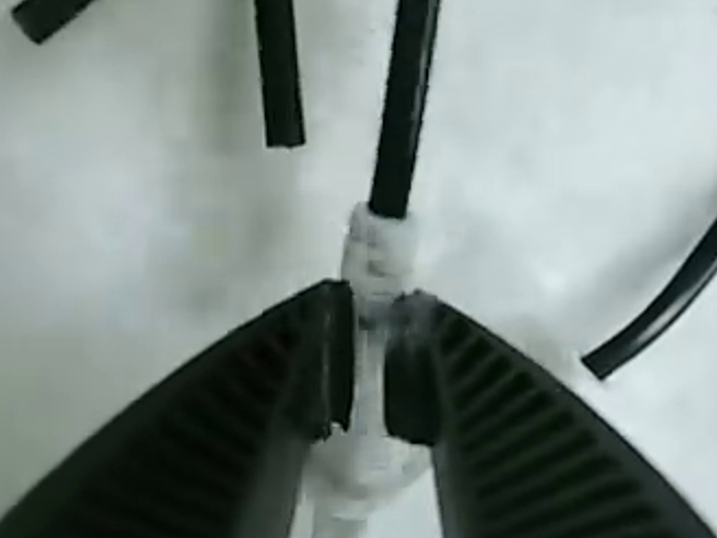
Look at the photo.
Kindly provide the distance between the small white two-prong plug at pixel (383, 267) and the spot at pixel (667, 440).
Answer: about 8.0 cm
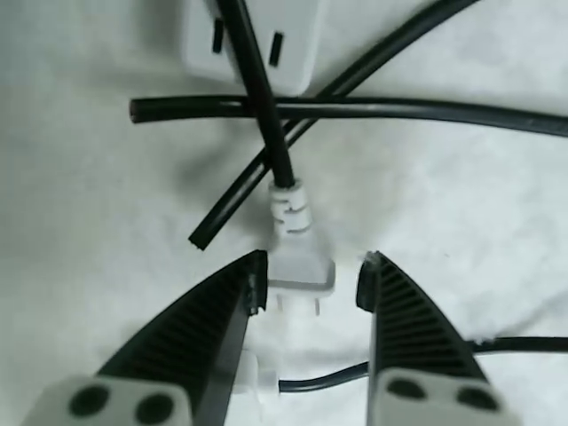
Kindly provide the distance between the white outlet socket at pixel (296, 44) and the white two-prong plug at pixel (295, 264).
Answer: about 6.7 cm
